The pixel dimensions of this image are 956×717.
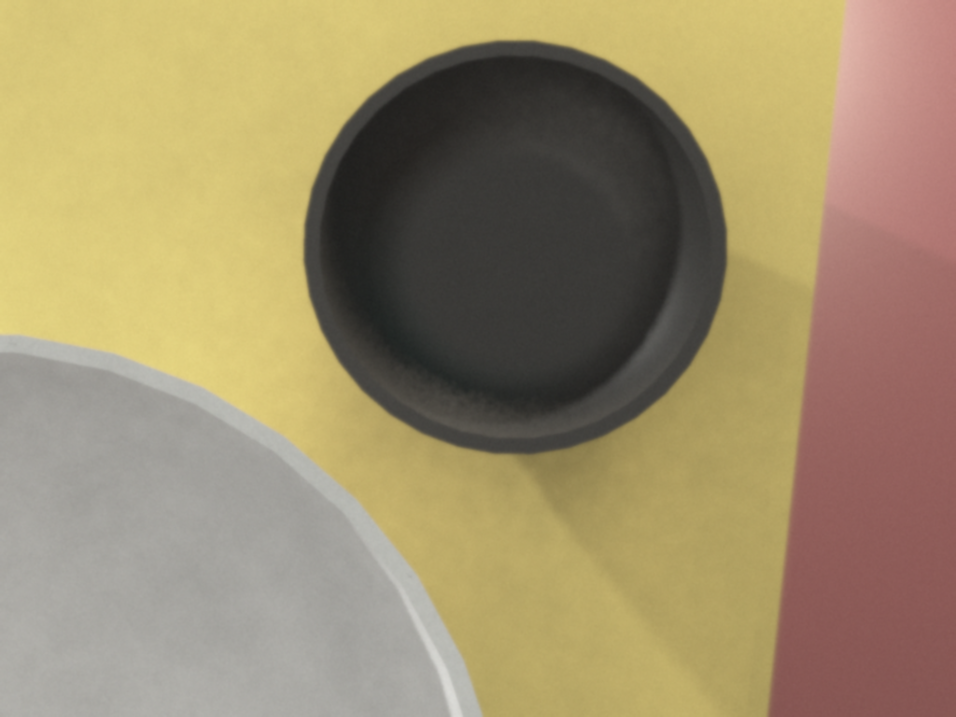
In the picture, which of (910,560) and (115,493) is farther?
(910,560)

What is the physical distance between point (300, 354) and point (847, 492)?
1.559ft

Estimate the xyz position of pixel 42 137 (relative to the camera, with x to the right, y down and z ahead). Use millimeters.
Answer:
(-84, -43, 504)

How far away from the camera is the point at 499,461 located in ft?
1.616

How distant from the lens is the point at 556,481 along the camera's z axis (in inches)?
19.37

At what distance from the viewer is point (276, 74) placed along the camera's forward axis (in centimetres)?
50.6

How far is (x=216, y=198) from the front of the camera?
0.502 meters

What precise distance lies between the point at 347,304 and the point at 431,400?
24 mm

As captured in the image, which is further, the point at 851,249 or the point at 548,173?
the point at 851,249

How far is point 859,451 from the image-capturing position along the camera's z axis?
941 mm

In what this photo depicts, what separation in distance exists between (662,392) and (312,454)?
69mm

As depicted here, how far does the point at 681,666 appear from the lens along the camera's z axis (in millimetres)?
486

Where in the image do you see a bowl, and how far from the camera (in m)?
[515,246], 0.496 m

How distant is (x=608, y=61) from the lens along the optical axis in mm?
483

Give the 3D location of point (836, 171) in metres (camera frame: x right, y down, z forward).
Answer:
(0.132, -0.069, 0.959)

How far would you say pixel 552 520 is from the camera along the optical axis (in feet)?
1.610

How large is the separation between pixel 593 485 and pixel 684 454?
1.8 cm

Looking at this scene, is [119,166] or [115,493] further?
[119,166]
